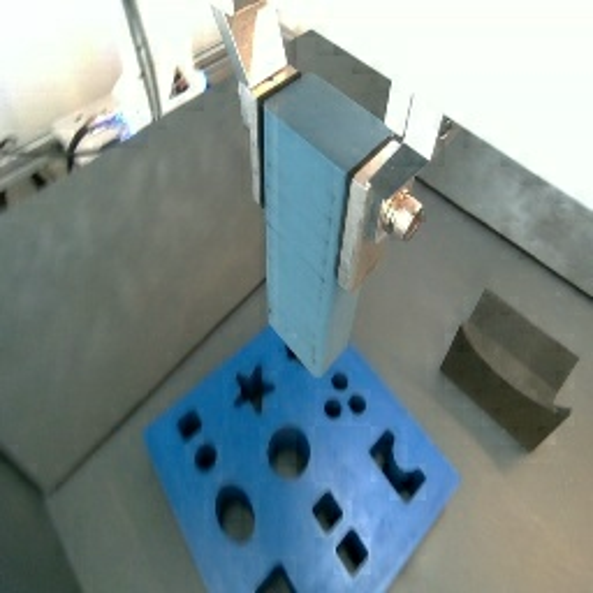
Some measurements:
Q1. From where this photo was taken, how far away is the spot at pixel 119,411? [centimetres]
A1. 42.1 cm or so.

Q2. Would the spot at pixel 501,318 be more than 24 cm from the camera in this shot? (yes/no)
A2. Yes

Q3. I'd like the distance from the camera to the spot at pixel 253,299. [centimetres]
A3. 51.7 cm, roughly.

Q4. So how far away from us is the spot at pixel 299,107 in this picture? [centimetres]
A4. The depth is 12.5 cm.

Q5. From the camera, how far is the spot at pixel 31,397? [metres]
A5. 0.374 m or so.

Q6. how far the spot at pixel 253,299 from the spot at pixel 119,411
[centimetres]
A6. approx 20.1 cm

